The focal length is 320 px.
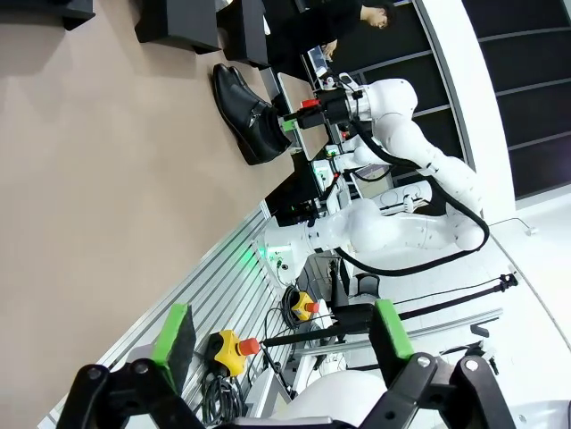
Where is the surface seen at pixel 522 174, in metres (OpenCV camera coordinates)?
(3.164, -0.594, 3.472)

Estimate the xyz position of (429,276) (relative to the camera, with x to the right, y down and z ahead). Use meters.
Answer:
(1.580, 0.624, 3.263)

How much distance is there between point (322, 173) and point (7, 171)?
1.941 meters

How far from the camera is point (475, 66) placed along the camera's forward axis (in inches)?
129.39

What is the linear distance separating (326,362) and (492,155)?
3690 mm

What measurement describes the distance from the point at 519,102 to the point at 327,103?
4.038m

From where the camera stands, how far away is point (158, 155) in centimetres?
47.9

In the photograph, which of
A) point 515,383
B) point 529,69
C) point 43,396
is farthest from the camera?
point 529,69

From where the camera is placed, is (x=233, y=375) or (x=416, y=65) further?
(x=416, y=65)

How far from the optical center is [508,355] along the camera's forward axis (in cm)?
189.3

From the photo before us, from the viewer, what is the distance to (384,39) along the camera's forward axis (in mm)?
3745

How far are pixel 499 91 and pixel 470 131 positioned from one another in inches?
27.61

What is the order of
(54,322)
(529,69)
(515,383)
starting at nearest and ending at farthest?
(54,322) < (515,383) < (529,69)

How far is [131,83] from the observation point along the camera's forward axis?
0.446 m

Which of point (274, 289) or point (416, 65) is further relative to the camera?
point (416, 65)

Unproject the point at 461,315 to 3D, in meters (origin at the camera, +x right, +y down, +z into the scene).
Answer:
(1.604, 0.867, 2.551)

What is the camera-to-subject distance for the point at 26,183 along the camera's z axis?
0.253m

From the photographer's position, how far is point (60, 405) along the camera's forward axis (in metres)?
0.314

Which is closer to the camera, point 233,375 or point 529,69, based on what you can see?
point 233,375

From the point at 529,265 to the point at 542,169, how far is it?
1.686m

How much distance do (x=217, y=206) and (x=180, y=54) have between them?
1.115 ft

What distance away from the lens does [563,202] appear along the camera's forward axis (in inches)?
124.24

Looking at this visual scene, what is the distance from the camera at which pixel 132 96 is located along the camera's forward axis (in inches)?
17.49
